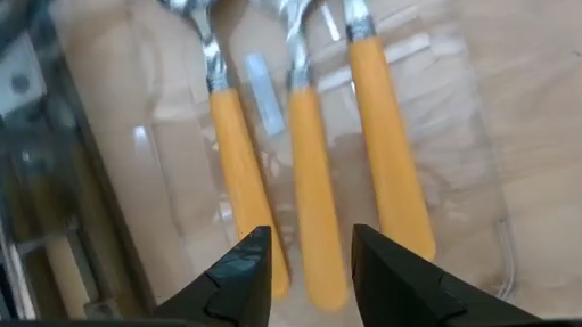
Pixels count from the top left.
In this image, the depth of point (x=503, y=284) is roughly 0.16 m.
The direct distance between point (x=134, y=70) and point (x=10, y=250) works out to 0.12 m.
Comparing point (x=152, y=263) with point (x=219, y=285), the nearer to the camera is point (x=219, y=285).
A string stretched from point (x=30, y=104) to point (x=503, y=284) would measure 0.23 m.
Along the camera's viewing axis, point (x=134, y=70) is 0.19 m out.
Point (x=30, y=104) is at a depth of 0.17 m.
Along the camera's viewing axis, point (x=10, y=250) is 0.18 m out.
